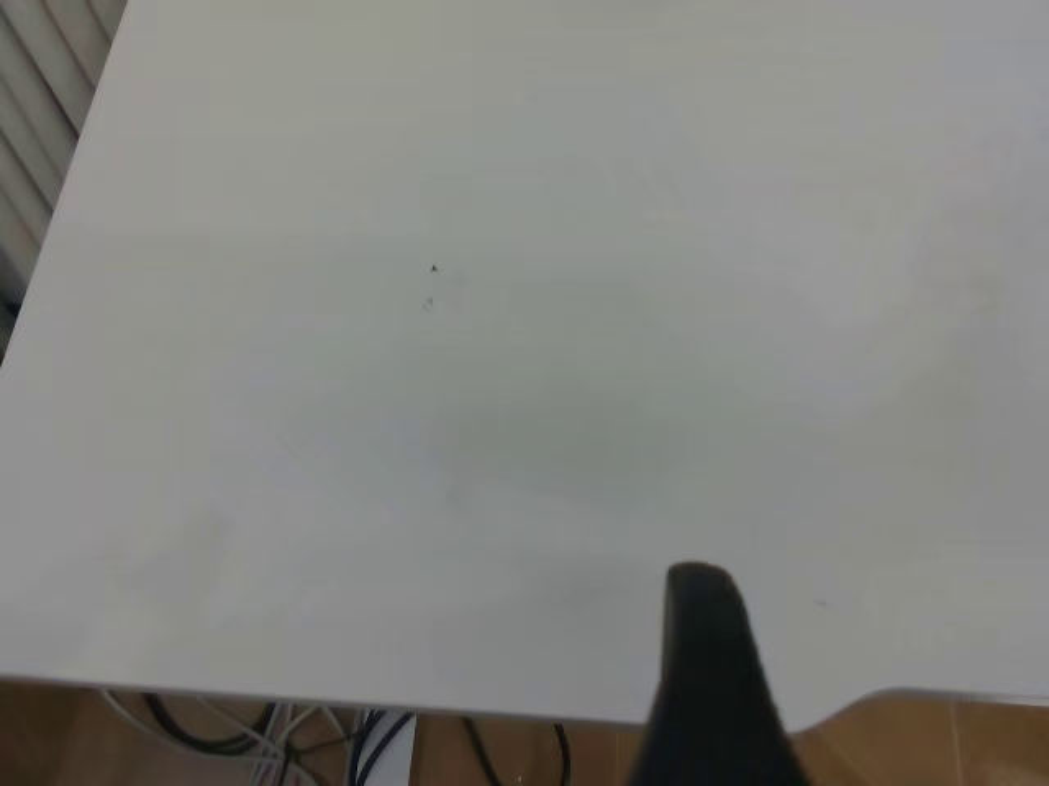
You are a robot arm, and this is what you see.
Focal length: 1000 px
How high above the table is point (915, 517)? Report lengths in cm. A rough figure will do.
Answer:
0
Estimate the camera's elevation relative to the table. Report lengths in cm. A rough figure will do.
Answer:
47
